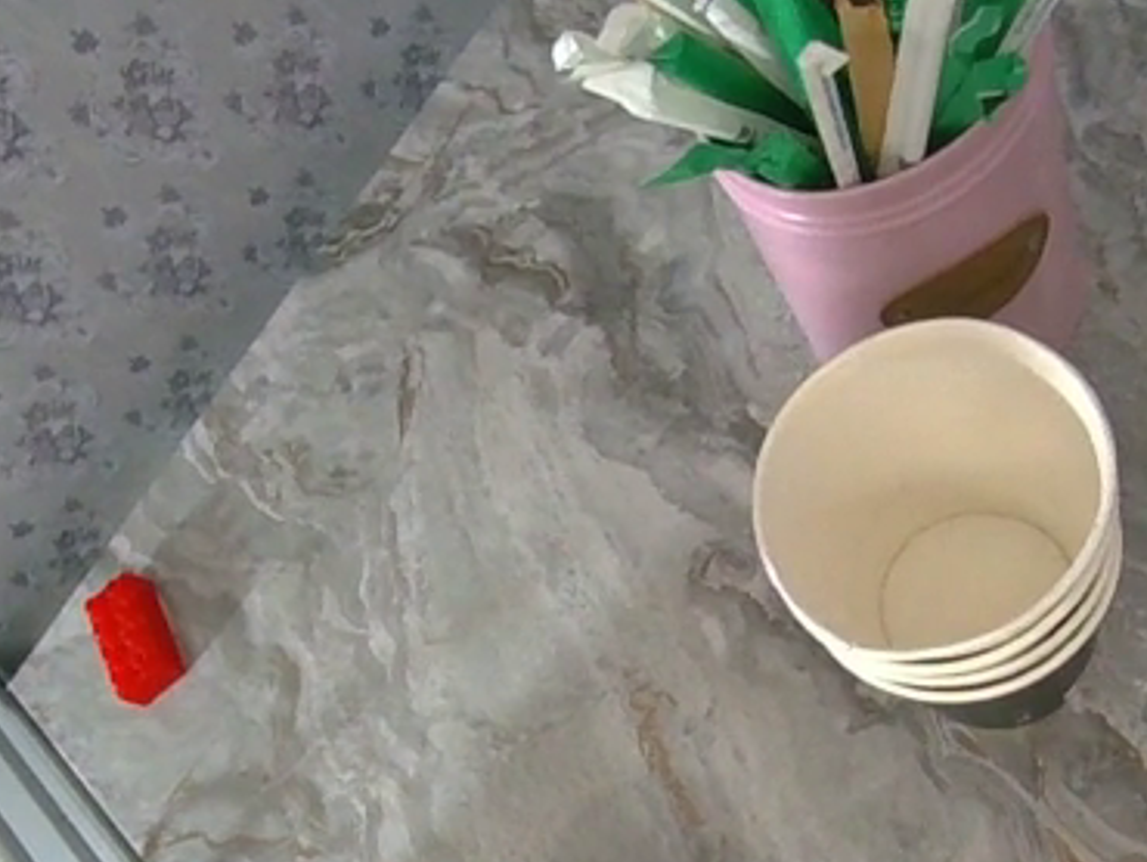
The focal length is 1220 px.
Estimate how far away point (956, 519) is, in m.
0.395
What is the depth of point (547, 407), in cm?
55.8
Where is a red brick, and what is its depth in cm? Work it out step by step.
Location: (131, 637)
Opposite edges: (100, 651), (172, 624)
Apparent size = √((172 − 100)² + (651 − 624)²) = 77 px
True size ≈ 3.8 cm
Depth = focal length × true size ÷ apparent size = 1220 × 3.8 ÷ 77 = 60.2 cm
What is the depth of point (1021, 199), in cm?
36.3
